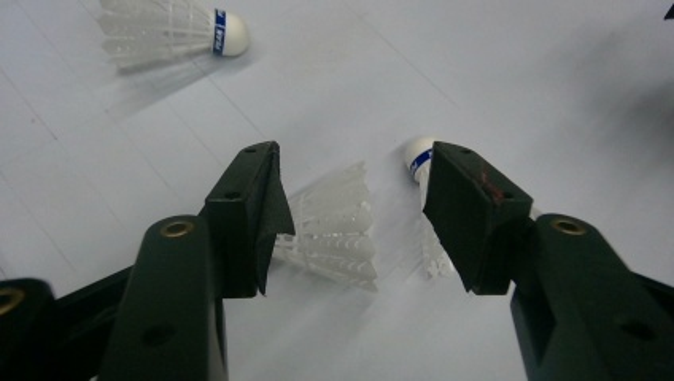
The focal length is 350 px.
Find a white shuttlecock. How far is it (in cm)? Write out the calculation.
Position in the image: (154, 29)
Edge pixels: (105, 34), (247, 34)
Size in pixels = 247 - 105 = 142 px
True size ≈ 7.6 cm
Depth = focal length × true size / size in pixels = 350 × 7.6 / 142 = 18.7 cm
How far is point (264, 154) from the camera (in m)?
0.100
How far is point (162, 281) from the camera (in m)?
0.061
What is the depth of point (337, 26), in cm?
25.4
